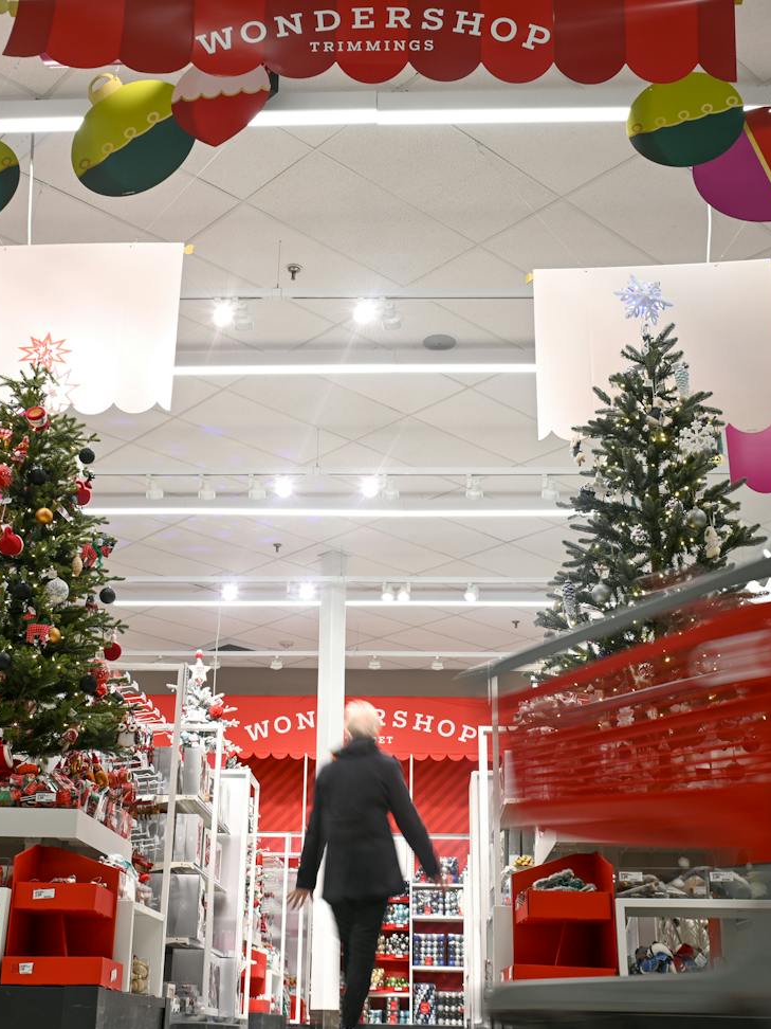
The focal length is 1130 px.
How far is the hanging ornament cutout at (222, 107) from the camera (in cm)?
420.7
